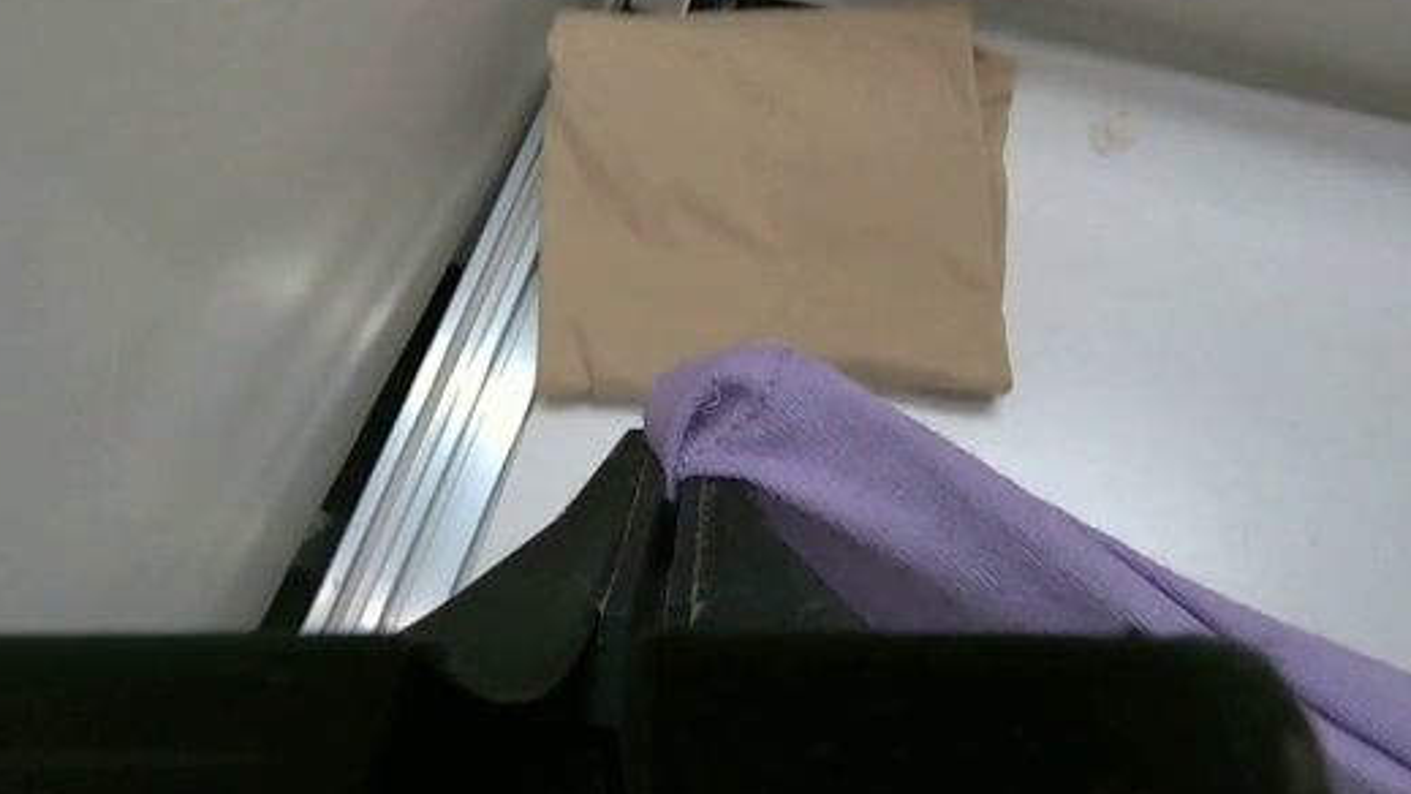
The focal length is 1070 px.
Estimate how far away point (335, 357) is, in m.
0.556
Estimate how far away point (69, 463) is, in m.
0.388
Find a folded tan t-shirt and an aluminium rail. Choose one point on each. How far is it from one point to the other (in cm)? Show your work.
Folded tan t-shirt: pixel (773, 194), depth ≈ 58.4 cm
Aluminium rail: pixel (428, 452), depth ≈ 57.0 cm
Offset across the image ≈ 23.2 cm
Depth offset = 58.4 - 57.0 = 1.4 cm
Distance = √(offset across the image² + depth offset²) = √(23.2² + 1.4²) = 23.2 cm
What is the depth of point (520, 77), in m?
0.658
